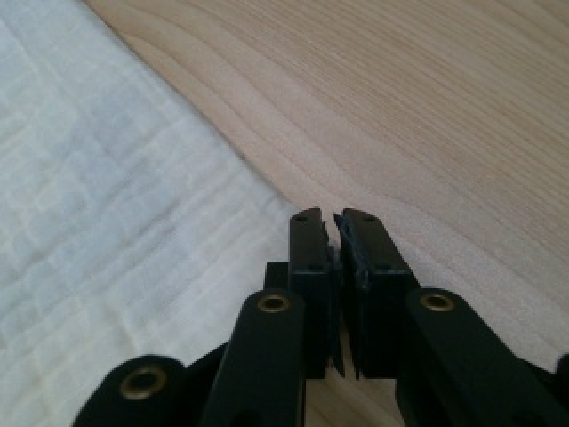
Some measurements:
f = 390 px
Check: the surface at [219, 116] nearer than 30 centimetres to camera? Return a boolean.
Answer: True
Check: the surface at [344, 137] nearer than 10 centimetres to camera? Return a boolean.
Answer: False
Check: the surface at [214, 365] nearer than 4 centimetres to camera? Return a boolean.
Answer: False
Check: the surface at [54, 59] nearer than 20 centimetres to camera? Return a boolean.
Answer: True
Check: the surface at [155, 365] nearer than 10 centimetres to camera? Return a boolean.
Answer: True
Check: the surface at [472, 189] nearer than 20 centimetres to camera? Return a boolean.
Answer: True
